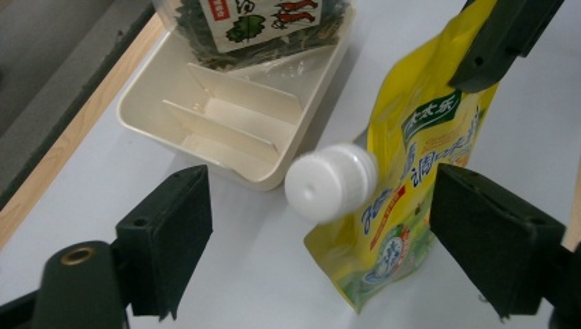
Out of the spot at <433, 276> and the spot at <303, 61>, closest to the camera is the spot at <433, 276>.
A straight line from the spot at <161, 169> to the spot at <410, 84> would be 29.6 centimeters long.
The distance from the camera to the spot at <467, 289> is 23.8 centimeters.
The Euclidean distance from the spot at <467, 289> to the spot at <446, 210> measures 19.7 centimeters.
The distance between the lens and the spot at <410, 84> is 9.6 centimeters.
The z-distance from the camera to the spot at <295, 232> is 27.8 centimeters.
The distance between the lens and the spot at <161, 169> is 32.8 centimeters.
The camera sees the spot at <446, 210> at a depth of 9.1 centimeters.
